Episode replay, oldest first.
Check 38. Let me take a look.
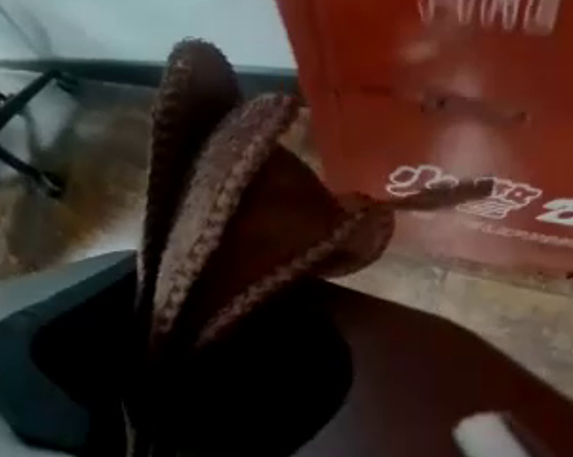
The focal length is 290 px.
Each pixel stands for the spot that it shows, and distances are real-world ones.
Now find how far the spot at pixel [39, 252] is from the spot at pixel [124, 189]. Around 27.8 cm
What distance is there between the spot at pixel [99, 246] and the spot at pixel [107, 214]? Around 6.8 cm
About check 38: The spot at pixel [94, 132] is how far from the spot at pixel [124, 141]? Around 11.6 cm
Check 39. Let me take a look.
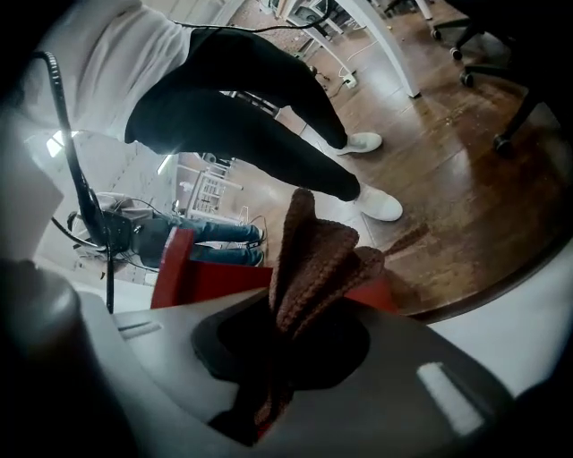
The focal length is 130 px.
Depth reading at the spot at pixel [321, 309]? Around 6.8 cm
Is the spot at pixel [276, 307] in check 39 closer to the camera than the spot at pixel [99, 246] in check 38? Yes
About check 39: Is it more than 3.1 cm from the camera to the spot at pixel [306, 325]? Yes
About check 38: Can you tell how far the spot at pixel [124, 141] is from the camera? Around 54.5 cm
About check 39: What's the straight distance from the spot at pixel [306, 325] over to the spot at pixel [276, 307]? Around 2.2 cm
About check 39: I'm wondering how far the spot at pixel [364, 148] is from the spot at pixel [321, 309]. Around 69.7 cm
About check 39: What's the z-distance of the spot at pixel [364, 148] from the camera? Around 52.4 cm
